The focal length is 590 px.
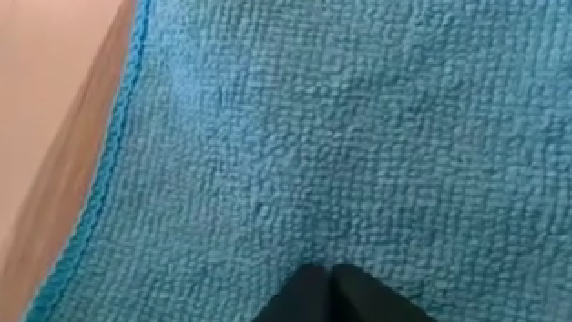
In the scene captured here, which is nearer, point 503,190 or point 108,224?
point 503,190

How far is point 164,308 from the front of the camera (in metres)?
0.112

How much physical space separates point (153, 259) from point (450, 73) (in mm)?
65

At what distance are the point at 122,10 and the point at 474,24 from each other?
0.069 m

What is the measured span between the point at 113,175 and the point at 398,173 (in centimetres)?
5.6

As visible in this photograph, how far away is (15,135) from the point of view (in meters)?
0.127

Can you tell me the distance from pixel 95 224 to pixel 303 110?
1.87 inches

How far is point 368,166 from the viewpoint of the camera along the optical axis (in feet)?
0.346

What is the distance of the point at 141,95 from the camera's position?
11.9cm

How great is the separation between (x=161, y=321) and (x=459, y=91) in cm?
6.9

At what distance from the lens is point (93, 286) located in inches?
4.58

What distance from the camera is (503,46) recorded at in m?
0.101

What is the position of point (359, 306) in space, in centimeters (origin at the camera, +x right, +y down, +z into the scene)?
(1.1, 2.1, 8.5)

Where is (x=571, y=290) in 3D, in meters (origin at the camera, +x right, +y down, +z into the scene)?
(0.045, 0.021, 0.093)

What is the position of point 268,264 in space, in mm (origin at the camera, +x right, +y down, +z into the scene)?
(-3, 19, 108)

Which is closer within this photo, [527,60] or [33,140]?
[527,60]

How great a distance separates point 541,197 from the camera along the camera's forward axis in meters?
0.095

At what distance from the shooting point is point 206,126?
115 millimetres

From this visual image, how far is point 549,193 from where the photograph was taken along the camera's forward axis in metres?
0.095

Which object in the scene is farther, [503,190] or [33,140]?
[33,140]
